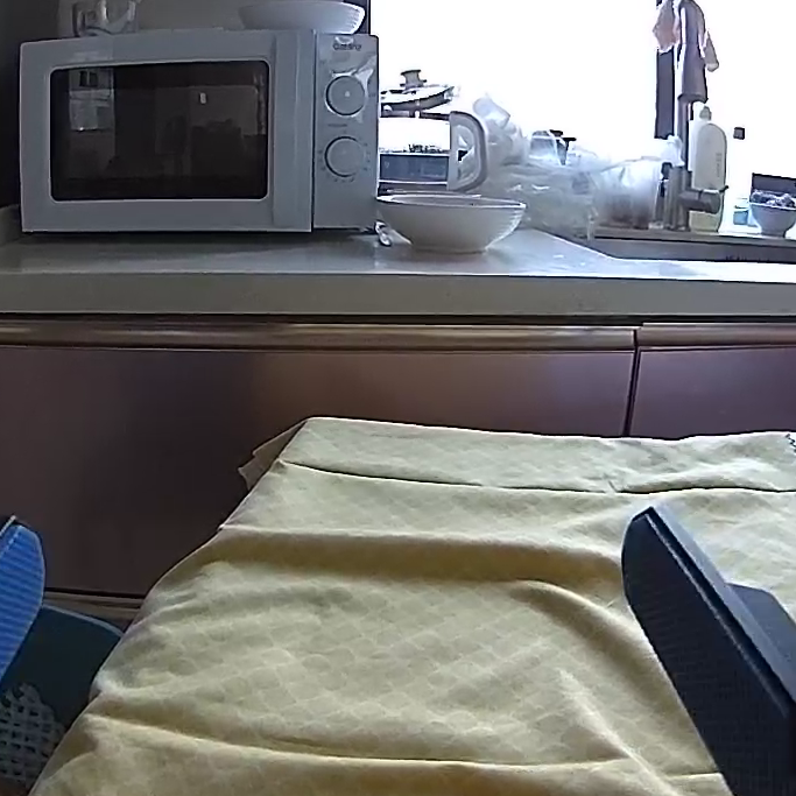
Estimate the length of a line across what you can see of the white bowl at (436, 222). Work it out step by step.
Actual size ≈ 15.8 cm
Edges: (386, 223), (518, 223)
Size in the image = 518 - 386 = 132 px
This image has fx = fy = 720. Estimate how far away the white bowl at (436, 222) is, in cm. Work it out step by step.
Depth = focal length · actual size / size in the image = 720 · 15.8 / 132 = 86.2 cm
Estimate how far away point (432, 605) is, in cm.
30.9
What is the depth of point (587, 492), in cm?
41.6
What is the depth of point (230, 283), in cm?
67.0
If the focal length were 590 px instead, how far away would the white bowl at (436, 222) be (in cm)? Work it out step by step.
Depth = focal length · actual size / size in the image = 590 · 15.8 / 132 = 70.6 cm
